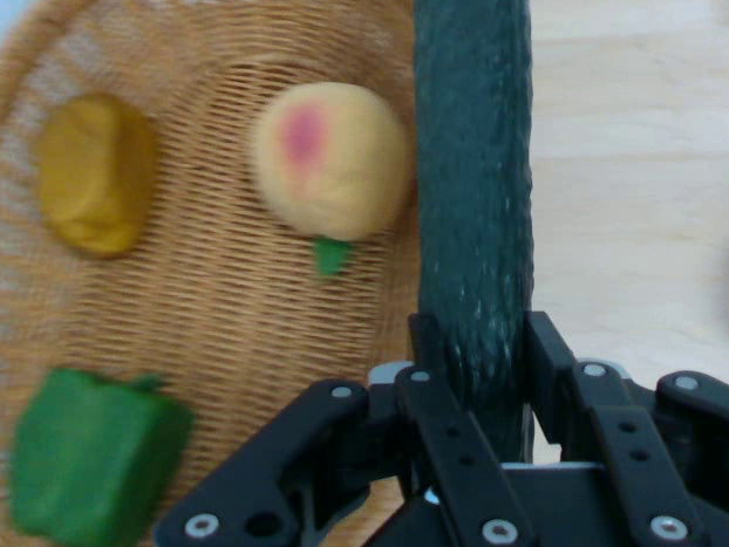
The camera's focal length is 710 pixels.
Prompt: How far away from the viewer does the basket at x=236, y=298 sit? (in millimeters)
Response: 385 millimeters

Prompt: How far away from the viewer does pixel x=682, y=264 sit? (in millimeters)
Response: 352 millimeters

Prompt: How far away from the viewer does pixel x=476, y=45 sit? (in millimeters)
Response: 191 millimeters

Prompt: How far away from the viewer does pixel x=353, y=394 sit? (in millimeters)
Response: 145 millimeters

Prompt: How far away from the viewer does pixel x=284, y=116 sit? (in millimeters)
Response: 330 millimeters

Prompt: How far away from the viewer does pixel x=552, y=481 sit? (in millimeters)
Response: 115 millimeters

Prompt: Does pixel x=150, y=433 sit beyond the 200 millimeters mark from the camera? Write 1 for yes and 0 for no.
Response: 1

